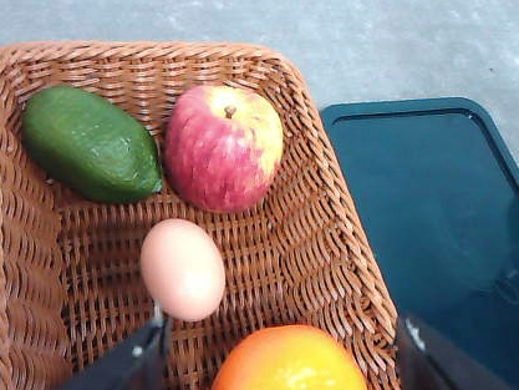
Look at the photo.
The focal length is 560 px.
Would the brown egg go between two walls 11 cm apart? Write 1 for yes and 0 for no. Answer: 1
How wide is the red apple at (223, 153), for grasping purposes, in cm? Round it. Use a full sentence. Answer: The width across the red apple at (223, 153) works out to 7 cm.
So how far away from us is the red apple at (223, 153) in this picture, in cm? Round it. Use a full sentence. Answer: The z-distance from the camera to the red apple at (223, 153) is 31 cm.
